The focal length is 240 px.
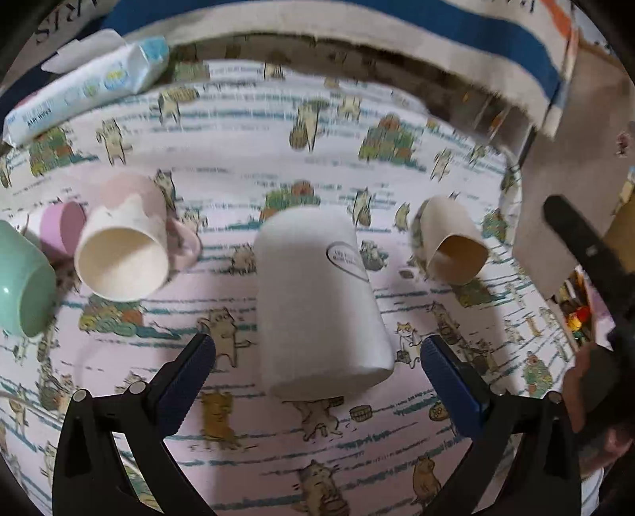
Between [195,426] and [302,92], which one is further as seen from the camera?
[302,92]

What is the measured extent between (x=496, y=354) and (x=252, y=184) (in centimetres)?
32.9

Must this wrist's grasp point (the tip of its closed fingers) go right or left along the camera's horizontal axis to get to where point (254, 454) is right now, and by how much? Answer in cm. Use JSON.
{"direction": "left", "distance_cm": 3.8}

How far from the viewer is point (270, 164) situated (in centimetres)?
23.3

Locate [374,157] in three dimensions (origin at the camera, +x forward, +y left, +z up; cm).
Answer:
(25.7, -6.8, 12.4)

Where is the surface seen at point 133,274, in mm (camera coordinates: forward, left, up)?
(181, 169, -9)

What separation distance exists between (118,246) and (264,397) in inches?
7.39

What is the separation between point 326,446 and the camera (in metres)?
0.128

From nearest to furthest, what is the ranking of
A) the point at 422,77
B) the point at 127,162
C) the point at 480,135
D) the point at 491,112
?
the point at 127,162
the point at 491,112
the point at 480,135
the point at 422,77

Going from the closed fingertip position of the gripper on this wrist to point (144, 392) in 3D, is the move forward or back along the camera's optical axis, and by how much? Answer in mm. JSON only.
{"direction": "back", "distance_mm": 73}

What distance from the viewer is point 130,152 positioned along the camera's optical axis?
0.169m

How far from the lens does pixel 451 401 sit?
69 mm

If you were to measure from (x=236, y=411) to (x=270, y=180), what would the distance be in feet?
0.721

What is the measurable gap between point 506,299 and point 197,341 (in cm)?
37.0

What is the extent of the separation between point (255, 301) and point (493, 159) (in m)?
0.419

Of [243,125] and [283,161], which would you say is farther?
[283,161]

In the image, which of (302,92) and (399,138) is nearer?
(302,92)

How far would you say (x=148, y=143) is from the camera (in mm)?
171

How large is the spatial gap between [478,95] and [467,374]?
0.351 m

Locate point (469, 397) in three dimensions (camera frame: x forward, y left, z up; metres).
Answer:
(0.059, -0.050, -0.043)

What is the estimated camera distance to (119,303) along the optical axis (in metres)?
0.163

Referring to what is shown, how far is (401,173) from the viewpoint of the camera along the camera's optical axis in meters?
0.284

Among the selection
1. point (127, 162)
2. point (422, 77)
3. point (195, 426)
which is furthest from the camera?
point (422, 77)

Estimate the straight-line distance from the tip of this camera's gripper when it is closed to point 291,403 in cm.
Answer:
6.3

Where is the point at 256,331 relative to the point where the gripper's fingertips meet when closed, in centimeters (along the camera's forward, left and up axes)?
(5.0, 4.5, -1.7)

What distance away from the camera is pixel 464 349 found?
19.6 cm

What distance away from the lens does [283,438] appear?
0.420ft
